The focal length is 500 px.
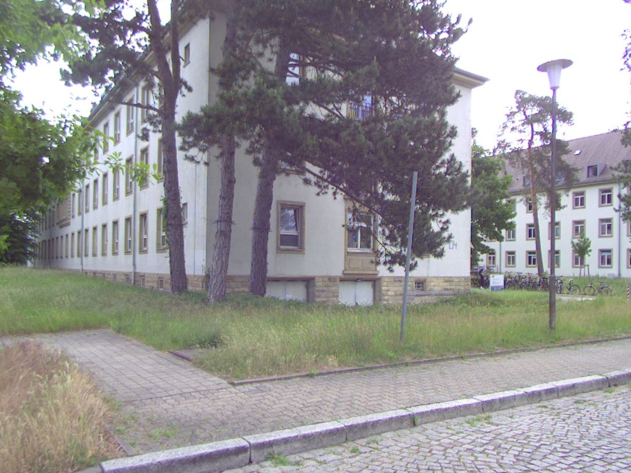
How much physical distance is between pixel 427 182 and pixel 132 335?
941 centimetres

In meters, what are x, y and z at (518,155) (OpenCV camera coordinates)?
(23.35, -8.91, 61.22)

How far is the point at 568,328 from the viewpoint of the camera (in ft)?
35.5

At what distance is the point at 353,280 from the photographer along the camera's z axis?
25063mm

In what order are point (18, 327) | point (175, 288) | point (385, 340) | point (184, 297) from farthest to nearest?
point (175, 288) → point (184, 297) → point (18, 327) → point (385, 340)

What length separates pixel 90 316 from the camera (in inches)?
410

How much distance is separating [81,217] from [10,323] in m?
32.6

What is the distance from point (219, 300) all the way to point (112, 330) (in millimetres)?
4064

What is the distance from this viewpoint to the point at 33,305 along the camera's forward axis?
39.1ft

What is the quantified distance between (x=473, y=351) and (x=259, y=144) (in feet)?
19.3

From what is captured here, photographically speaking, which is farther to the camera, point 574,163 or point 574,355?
point 574,163

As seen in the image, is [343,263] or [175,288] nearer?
[175,288]

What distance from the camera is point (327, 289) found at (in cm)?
2355

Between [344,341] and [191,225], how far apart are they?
47.7ft

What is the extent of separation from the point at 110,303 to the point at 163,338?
585cm

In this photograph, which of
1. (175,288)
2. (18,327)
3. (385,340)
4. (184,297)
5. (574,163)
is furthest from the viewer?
(574,163)

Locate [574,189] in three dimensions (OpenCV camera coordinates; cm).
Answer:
(3271, -562, 6796)

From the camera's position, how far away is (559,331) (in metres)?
10.6

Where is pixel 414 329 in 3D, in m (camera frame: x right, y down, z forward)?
(1.70, 1.56, 8.83)

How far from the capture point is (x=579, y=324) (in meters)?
11.4

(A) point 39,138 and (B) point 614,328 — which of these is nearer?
(A) point 39,138

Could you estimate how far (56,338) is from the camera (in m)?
8.60

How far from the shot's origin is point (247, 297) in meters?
13.1
